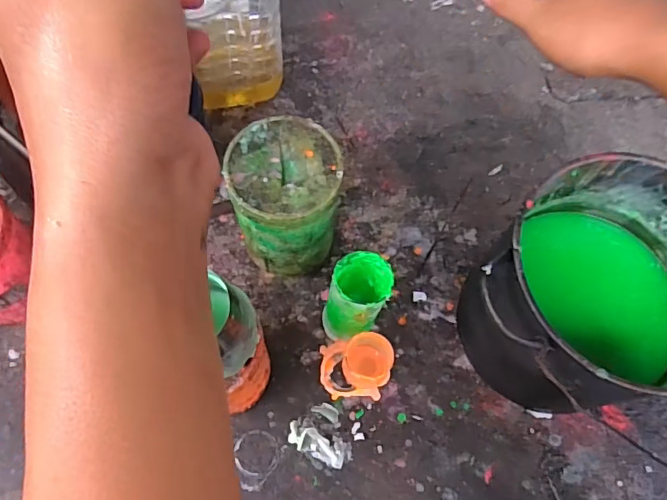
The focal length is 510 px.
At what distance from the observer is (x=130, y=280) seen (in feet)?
0.49

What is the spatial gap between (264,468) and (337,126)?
1.693 ft

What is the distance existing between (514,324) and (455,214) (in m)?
0.26

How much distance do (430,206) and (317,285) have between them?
21.0 cm

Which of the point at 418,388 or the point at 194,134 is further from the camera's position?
the point at 418,388

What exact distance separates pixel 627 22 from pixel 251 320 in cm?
34.4

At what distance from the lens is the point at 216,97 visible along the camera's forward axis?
824mm

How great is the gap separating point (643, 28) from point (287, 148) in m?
0.37

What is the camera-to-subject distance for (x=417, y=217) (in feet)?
2.51

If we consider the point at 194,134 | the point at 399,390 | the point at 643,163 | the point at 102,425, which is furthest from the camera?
the point at 399,390

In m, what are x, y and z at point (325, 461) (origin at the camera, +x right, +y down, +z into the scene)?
(-0.011, 0.266, 0.619)

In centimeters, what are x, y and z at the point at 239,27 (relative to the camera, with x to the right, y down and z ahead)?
(-12.4, -28.3, 69.8)

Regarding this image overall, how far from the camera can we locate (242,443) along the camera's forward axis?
24.64 inches

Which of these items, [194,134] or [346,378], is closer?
[194,134]

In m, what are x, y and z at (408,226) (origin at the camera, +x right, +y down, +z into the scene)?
(0.107, -0.031, 0.758)

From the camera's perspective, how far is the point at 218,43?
701 millimetres

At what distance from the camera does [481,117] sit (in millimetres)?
847

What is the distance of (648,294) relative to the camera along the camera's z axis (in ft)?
2.09

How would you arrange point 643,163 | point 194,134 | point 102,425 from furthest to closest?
point 643,163, point 194,134, point 102,425

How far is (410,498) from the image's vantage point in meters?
0.61

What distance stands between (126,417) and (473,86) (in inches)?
33.06

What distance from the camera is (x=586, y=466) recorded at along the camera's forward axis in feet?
2.09

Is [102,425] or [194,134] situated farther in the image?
[194,134]
